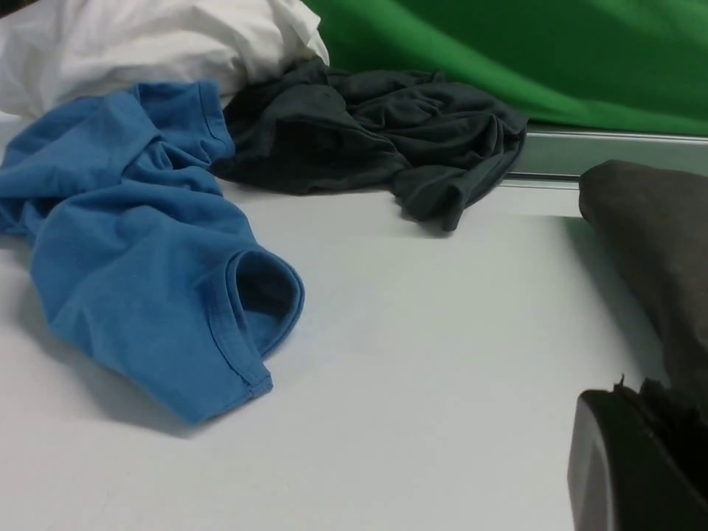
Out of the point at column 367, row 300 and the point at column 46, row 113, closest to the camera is the point at column 367, row 300.
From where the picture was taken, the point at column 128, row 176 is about 16.8 inches away.
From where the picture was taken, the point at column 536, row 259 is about 17.7 inches away.
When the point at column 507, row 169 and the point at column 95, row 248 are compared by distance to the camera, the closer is the point at column 95, row 248.
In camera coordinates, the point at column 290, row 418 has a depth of 12.6 inches.
